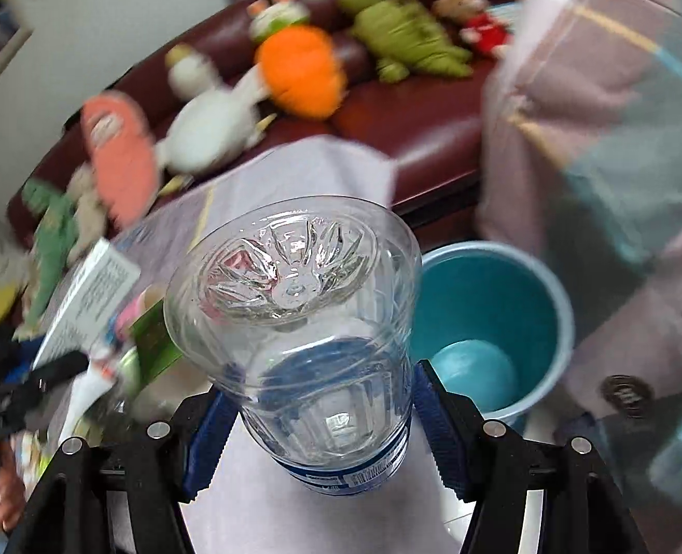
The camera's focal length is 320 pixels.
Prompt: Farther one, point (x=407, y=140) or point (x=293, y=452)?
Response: Point (x=407, y=140)

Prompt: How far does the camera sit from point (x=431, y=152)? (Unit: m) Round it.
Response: 0.61 m

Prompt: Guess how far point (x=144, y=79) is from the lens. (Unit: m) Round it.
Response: 0.82 m

